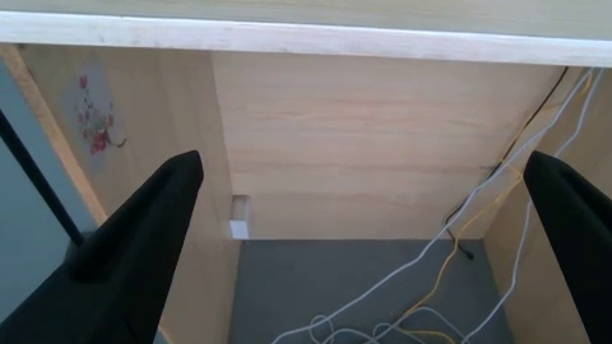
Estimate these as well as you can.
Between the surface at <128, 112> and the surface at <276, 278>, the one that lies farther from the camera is the surface at <276, 278>.
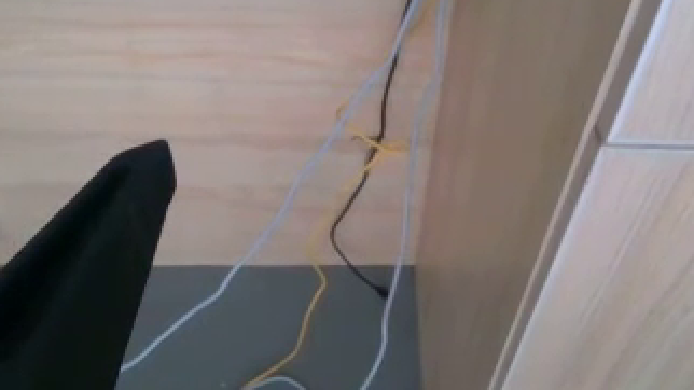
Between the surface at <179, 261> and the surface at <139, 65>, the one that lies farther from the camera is the surface at <179, 261>.
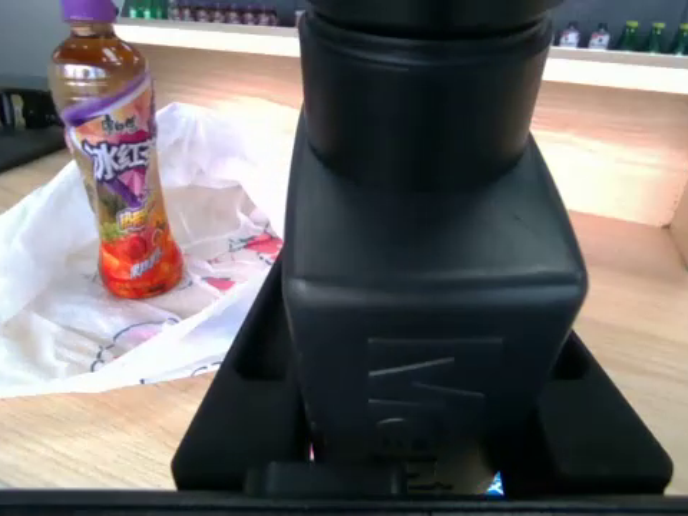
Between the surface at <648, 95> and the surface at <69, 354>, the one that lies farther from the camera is the surface at <648, 95>.
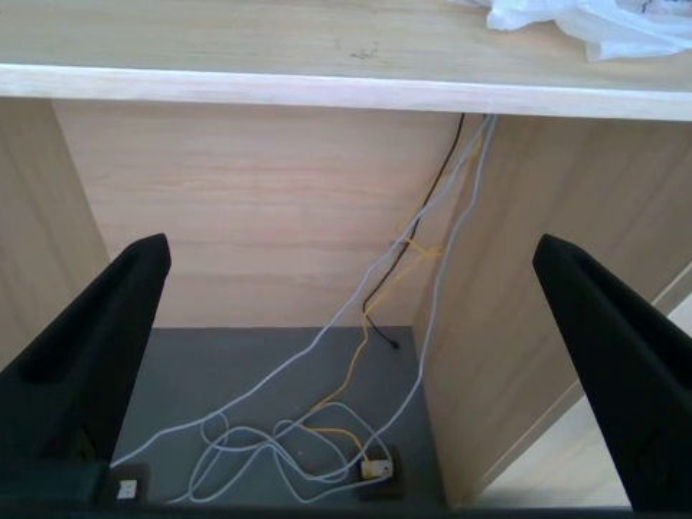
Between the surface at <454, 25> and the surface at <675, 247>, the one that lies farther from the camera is the surface at <675, 247>.
